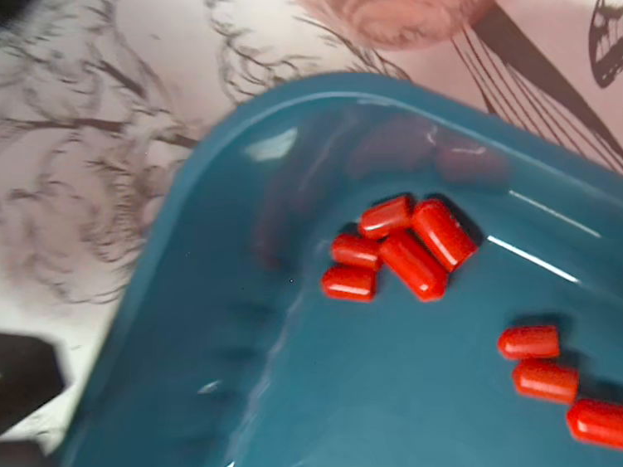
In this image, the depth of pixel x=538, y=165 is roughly 11.2 cm.
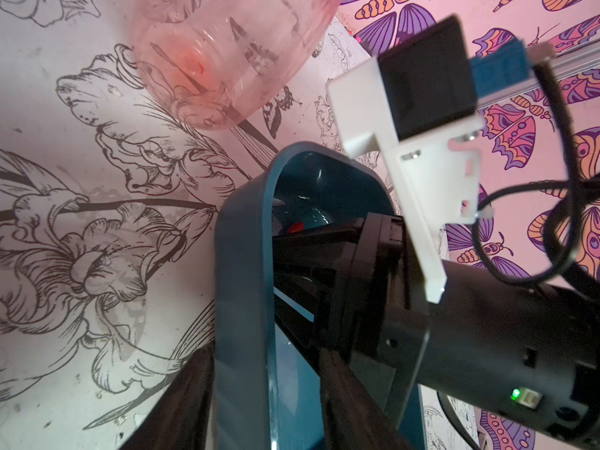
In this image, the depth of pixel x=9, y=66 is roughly 9.3 cm.
